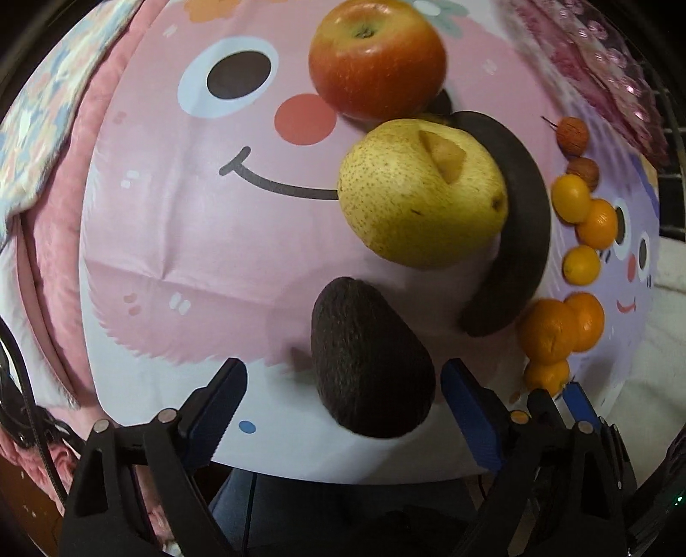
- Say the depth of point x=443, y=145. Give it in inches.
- ~3.4 inches.
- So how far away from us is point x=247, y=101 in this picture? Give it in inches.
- ~4.6 inches.
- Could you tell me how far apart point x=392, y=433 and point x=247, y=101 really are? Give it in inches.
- ~7.6 inches.
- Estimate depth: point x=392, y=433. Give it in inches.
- ~4.4 inches.
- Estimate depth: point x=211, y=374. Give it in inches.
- ~5.9 inches.
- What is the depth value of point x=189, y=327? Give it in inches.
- ~5.6 inches.
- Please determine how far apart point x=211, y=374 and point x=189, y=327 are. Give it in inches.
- ~1.3 inches.
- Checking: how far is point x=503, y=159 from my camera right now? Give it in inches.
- ~4.3 inches.
